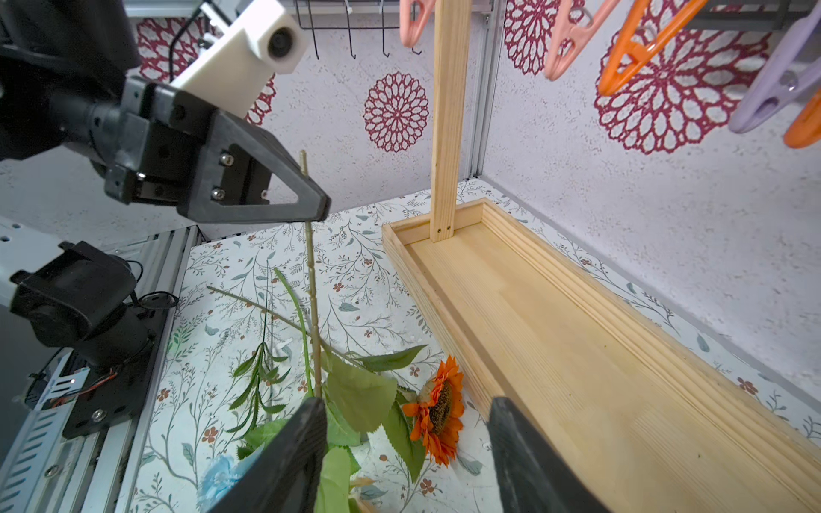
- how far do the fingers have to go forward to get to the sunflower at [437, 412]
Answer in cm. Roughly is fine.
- 12cm
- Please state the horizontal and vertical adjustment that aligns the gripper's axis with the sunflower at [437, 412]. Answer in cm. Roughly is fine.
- right: 3cm / down: 17cm
